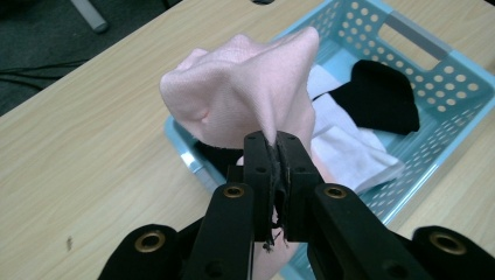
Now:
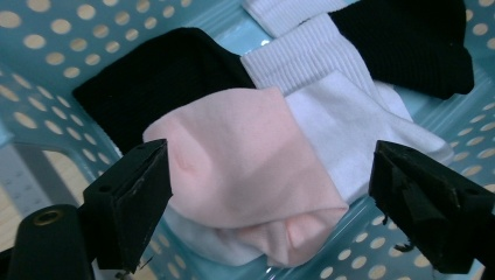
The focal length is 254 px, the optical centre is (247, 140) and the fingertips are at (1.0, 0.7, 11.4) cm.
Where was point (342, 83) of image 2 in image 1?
[338, 132]
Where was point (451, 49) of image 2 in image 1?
[404, 106]
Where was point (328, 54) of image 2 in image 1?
[331, 116]
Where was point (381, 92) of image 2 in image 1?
[363, 134]
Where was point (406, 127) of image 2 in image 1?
[376, 153]
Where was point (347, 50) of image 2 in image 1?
[341, 113]
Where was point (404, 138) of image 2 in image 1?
[376, 159]
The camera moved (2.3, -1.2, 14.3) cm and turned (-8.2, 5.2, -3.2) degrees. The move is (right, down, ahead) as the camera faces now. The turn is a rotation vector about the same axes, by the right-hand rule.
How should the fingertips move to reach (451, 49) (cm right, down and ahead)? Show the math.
Match in image 1: (404, 106)
Lens distortion: small
With the camera's turn undone = (404, 106) rotated by (8.2, -5.2, 3.2) degrees = (380, 79)
Disparity in x = 380 − 451 = -71 px
Pixels from centre = 380 − 247 = 133 px
Depth = (focal length × move right − pixels from centre × move ahead) ÷ disparity = (254 × 2.3 − 133 × 14.3) ÷ (-71) = (584.2 − 1901.9) ÷ (-71) = -1317.7 ÷ (-71) = 18.6 cm
Right of the camera ≈ 15.1 cm
Down from the camera ≈ -6.7 cm
From the fingertips = (right, down, depth) − fingertips = (15.1, -6.7, 18.6) − (1.0, 0.7, 11.4) = (14.1, -7.4, 7.2) cm
Between the fingers? no
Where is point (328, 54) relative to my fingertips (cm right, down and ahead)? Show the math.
Match in image 1: (331, 116)
Lens distortion: small
With the camera's turn undone = (331, 116) rotated by (8.2, -5.2, 3.2) degrees = (310, 84)
Disparity in y = 84 − 54 = 30 px
Pixels from centre = 84 − 140 = -56 px
Depth = (focal length × move down − pixels from centre × move ahead) ÷ disparity = (254 × (-1.2) − (-56) × 14.3) ÷ 30 = (-304.8 − (-800.8)) ÷ 30 = 496 ÷ 30 = 16.5 cm
Right of the camera = (x − centre x) × depth ÷ focal length = (328 − 247) × 16.5 ÷ 254 = 5.3 cm
Down from the camera = (y − centre y) × depth ÷ focal length = (54 − 140) × 16.5 ÷ 254 = -5.6 cm
From the fingertips = (right, down, depth) − fingertips = (5.3, -5.6, 16.5) − (1.0, 0.7, 11.4) = (4.3, -6.3, 5.1) cm
Between the fingers? no
